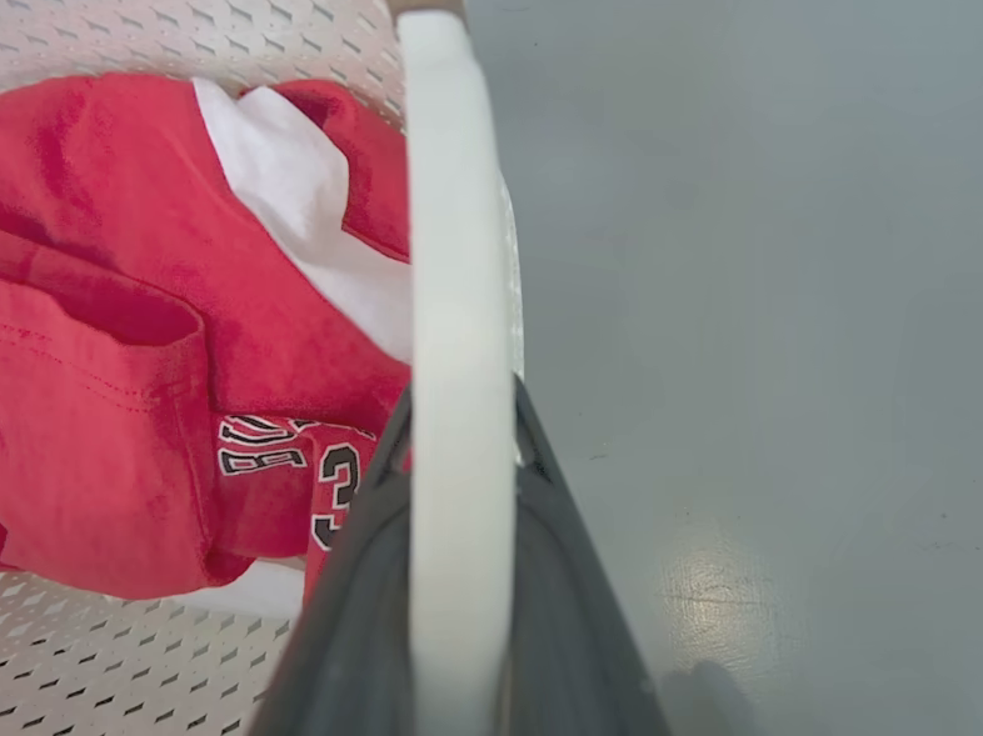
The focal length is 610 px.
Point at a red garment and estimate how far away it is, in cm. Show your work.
Location: (121, 462)
Edges: (129, 75), (164, 594)
Size in the image = √((164 − 129)² + (594 − 75)²) = 520 px
True size ≈ 15.5 cm
Distance = focal length × true size ÷ size in the image = 610 × 15.5 ÷ 520 = 18.2 cm
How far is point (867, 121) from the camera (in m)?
0.21
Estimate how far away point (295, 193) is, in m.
0.17
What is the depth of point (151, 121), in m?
0.18
